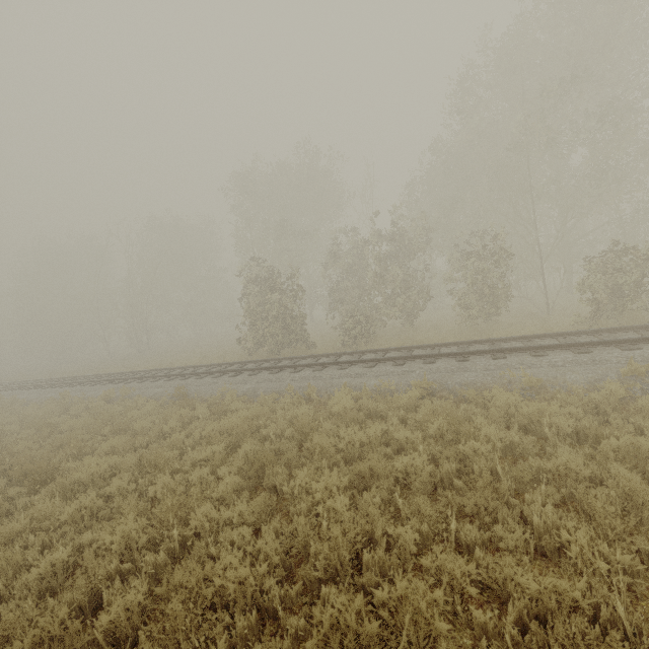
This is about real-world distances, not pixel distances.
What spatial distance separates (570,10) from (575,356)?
19.3m

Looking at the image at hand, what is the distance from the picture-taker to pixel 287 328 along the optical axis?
1792cm

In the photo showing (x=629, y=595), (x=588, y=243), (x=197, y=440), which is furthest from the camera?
(x=588, y=243)

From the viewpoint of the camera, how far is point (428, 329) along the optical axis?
18.6 metres

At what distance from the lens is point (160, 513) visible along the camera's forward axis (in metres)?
4.82

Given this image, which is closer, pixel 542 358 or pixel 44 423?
pixel 542 358

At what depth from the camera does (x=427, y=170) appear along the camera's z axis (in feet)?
83.3

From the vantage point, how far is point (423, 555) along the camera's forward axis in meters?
4.12

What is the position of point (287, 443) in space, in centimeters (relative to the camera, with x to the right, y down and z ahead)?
(-86, 278, 757)

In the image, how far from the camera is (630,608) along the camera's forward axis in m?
2.60

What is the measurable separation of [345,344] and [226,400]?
26.3ft

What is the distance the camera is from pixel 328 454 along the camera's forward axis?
20.9 feet

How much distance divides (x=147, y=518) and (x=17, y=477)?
443 cm

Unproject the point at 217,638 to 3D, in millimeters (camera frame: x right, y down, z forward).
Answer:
(-1040, 3051, 3154)

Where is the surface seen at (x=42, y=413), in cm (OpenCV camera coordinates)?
(-1274, 400, 1464)

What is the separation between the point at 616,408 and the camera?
650 centimetres

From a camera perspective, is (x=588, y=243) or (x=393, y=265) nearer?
(x=393, y=265)

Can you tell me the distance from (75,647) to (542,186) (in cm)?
2224

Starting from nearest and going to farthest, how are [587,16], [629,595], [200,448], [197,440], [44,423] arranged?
[629,595], [200,448], [197,440], [44,423], [587,16]
